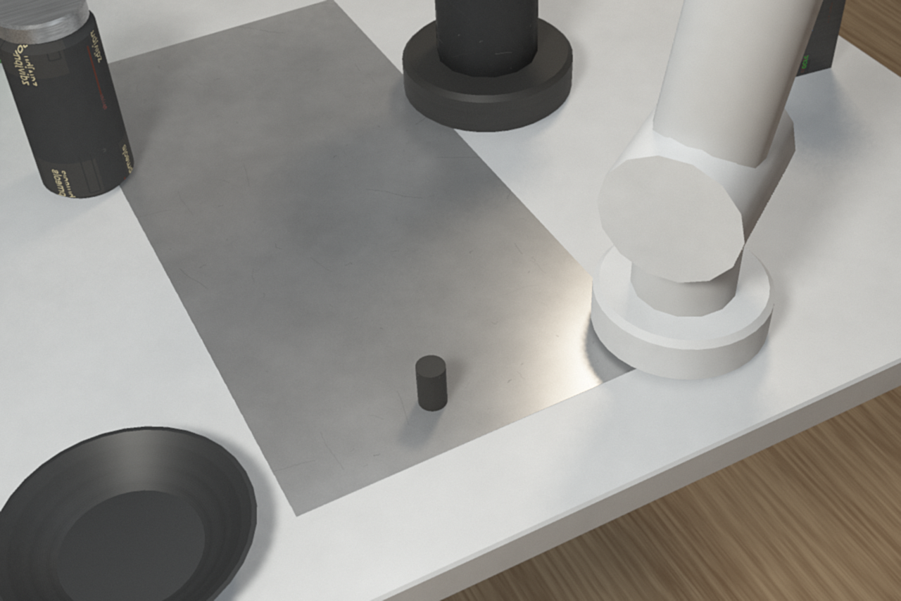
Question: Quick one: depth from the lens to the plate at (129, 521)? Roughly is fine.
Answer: The camera is 680 mm from the plate at (129, 521).

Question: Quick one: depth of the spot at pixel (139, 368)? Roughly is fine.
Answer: The camera is 773 mm from the spot at pixel (139, 368).

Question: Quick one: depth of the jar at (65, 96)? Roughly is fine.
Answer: The camera is 836 mm from the jar at (65, 96).

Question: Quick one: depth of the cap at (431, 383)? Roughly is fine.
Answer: The camera is 718 mm from the cap at (431, 383).

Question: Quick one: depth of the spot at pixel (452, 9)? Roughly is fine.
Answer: The camera is 911 mm from the spot at pixel (452, 9).

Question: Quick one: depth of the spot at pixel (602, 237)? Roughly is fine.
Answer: The camera is 851 mm from the spot at pixel (602, 237).

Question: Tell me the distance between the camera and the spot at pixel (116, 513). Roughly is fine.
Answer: I'd estimate 684 mm.

